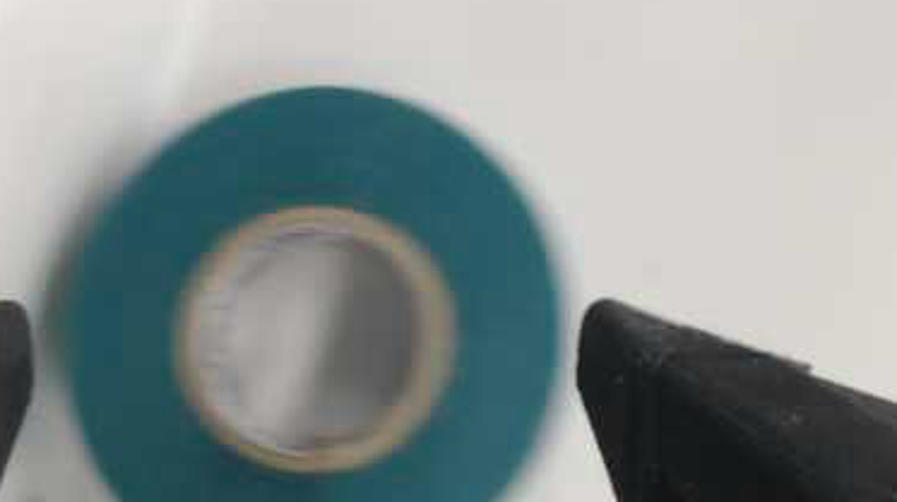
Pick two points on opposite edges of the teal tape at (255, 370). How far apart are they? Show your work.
Actual span ~ 6.8 cm
Endpoints: (95, 451), (536, 231)
Span in pixels = sqrt((536 - 95)**2 + (451 - 231)**2) = 493 px
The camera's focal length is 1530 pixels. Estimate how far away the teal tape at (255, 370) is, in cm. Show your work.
Depth = focal length * actual span / span in pixels = 1530 * 6.8 / 493 = 21.1 cm
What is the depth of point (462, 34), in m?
0.23
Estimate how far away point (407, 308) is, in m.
0.22
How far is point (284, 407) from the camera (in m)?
0.23
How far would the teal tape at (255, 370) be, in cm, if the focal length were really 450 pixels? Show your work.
Depth = focal length * actual span / span in pixels = 450 * 6.8 / 493 = 6.2 cm
